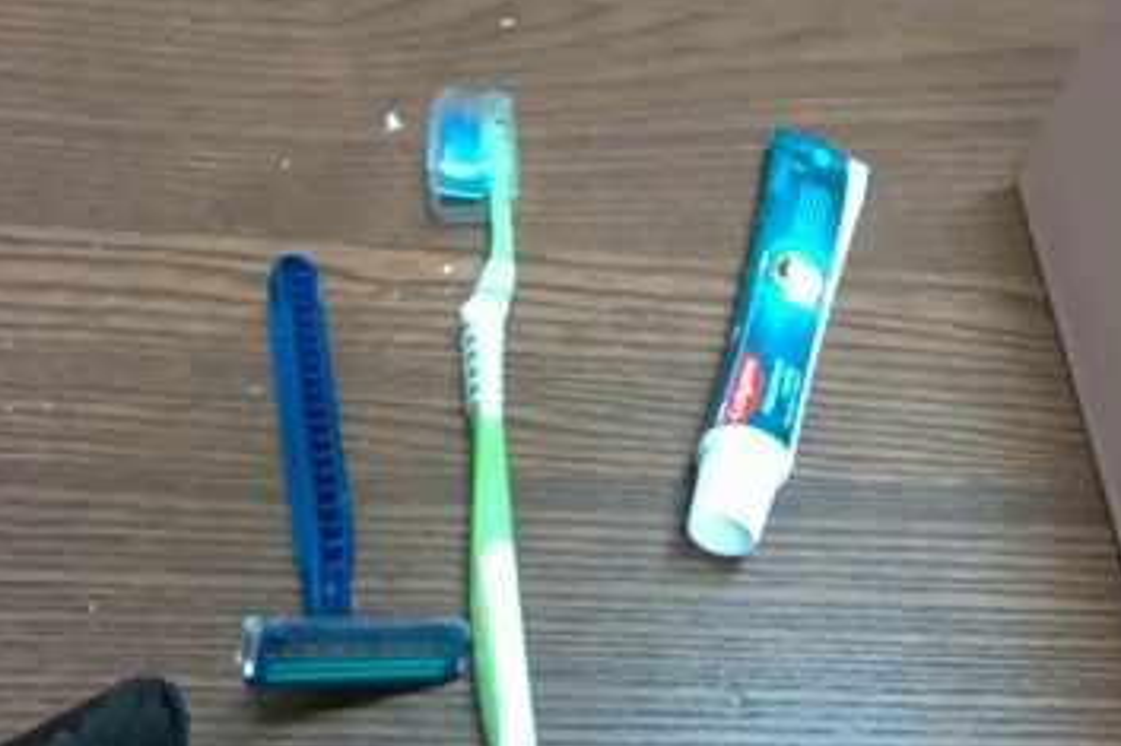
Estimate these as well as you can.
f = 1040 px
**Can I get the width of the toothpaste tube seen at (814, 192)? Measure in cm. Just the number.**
2.1

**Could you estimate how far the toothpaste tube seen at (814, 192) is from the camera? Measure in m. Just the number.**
0.293

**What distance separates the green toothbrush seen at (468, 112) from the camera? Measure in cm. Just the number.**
28.8

